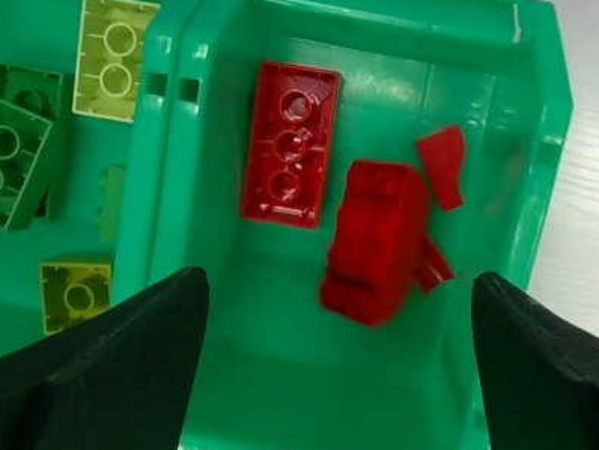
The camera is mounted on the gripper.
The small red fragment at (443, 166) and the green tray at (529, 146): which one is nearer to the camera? The green tray
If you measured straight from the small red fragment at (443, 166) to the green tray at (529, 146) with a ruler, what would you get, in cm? 7.1 centimeters
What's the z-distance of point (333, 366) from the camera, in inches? 10.6 inches
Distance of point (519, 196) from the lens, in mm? 175 millimeters
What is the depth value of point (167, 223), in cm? 19.0 centimeters
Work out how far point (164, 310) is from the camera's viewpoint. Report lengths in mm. 122 millimeters
